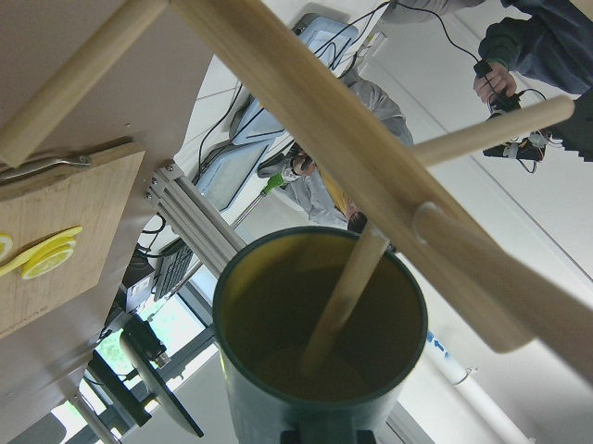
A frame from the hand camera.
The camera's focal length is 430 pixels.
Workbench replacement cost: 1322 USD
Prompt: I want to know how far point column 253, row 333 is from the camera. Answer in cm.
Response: 19.9 cm

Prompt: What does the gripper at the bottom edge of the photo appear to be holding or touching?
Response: It appears to be holding a dark green mug.

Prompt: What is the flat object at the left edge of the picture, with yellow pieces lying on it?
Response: It is a wooden board, like a cutting board.

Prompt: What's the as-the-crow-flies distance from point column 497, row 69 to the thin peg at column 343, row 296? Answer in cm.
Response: 113.0 cm

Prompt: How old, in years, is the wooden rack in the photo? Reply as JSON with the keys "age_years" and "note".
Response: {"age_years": null, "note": "The rack's age can't be told from the photo."}

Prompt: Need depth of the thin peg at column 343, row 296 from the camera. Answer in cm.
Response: 16.0 cm

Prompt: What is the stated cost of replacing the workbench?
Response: The stated replacement cost is 1322 USD.

